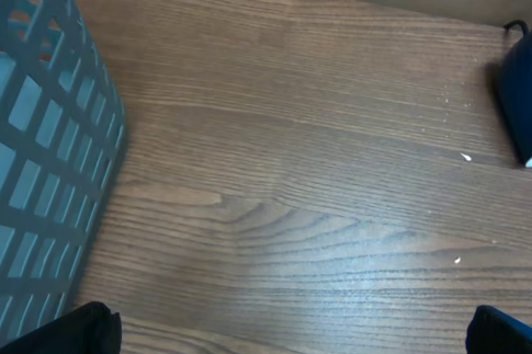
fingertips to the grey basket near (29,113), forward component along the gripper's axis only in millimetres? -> 110 mm
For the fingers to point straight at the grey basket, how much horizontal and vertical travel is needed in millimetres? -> Left 131 mm, up 32 mm
